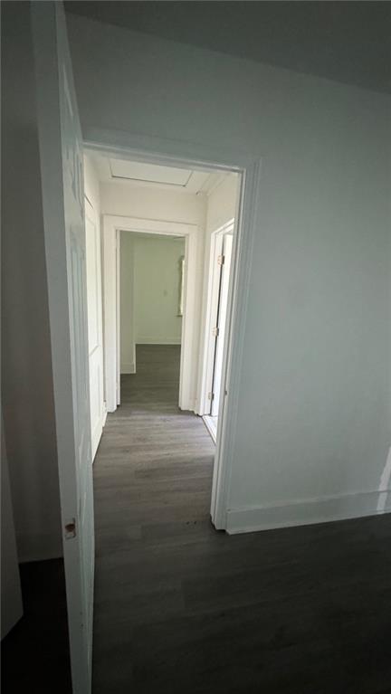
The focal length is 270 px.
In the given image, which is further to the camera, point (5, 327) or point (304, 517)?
point (304, 517)

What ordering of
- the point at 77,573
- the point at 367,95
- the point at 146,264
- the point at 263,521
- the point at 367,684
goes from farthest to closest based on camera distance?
1. the point at 146,264
2. the point at 263,521
3. the point at 367,95
4. the point at 367,684
5. the point at 77,573

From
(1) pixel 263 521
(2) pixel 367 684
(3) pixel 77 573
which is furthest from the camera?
(1) pixel 263 521

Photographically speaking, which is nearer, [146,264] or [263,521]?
[263,521]

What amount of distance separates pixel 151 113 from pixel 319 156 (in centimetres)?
81

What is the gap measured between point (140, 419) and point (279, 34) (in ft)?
9.68

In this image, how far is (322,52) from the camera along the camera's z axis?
1.12m

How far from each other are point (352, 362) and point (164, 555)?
5.02 ft

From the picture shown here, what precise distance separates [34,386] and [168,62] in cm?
153

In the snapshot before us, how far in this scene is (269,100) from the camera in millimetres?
1229

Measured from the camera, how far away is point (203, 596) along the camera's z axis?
1.30 meters

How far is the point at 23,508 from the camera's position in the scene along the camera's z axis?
1.37 meters

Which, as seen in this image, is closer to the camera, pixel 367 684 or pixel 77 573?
pixel 77 573

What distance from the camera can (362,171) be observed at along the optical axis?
1.38m

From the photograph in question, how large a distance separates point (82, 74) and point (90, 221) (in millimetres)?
1100

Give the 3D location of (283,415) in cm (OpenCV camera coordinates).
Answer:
(52, 40, 158)

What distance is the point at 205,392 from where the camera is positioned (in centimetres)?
313

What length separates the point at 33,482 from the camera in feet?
4.47

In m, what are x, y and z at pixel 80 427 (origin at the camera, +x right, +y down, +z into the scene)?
(-0.36, 0.25, 0.84)

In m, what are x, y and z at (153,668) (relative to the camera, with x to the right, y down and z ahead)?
(-0.16, 1.23, 1.04)

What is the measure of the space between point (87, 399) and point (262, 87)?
62.9 inches

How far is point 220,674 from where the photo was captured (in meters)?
1.03

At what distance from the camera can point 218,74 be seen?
117 centimetres
